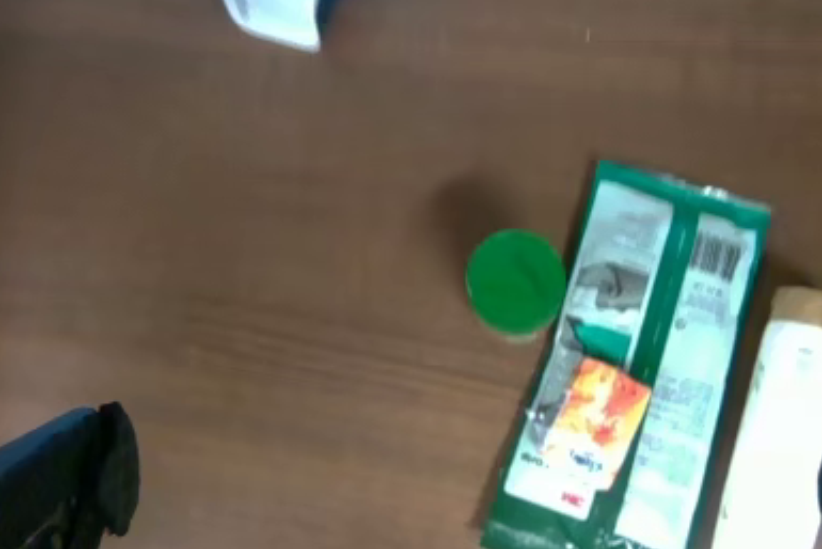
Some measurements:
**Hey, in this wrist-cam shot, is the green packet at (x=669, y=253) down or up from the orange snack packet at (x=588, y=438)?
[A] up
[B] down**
[A]

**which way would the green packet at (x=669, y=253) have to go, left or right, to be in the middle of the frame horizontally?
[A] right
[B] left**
[B]

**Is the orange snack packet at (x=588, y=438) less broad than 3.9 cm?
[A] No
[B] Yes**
[A]

